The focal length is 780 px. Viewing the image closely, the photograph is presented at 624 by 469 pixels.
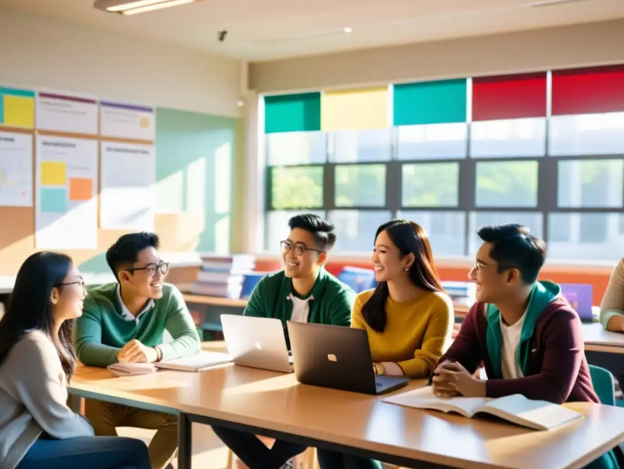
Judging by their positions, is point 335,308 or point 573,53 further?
point 573,53

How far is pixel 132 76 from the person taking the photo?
605 cm

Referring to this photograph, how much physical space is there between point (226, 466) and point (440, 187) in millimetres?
3444

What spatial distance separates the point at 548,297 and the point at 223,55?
4872 millimetres

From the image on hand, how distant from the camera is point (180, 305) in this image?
10.9 ft

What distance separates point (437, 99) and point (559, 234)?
1394mm

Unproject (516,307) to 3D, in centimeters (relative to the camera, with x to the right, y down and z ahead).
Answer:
(65, 23, 251)

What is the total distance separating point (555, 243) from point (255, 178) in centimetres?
264

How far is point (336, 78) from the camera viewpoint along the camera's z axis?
6.54m

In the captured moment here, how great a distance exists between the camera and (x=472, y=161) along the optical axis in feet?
20.1

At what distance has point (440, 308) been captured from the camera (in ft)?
9.64

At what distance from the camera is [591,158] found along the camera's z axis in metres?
5.69

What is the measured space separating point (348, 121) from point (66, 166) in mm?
2296

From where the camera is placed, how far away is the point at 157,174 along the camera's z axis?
20.5 ft

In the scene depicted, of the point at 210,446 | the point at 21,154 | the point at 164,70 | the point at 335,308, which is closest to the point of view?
the point at 335,308

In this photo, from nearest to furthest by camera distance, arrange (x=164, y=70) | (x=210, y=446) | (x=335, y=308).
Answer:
1. (x=335, y=308)
2. (x=210, y=446)
3. (x=164, y=70)

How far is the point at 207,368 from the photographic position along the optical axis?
2937 millimetres

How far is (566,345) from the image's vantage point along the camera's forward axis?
2.32m

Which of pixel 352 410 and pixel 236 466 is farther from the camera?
pixel 236 466

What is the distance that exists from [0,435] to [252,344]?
37.8 inches

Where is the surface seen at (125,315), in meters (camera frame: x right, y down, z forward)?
(-0.76, 0.33, 3.18)

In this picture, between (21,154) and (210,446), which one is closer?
(210,446)

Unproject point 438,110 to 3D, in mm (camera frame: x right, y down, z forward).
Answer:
(989, -972, 6137)
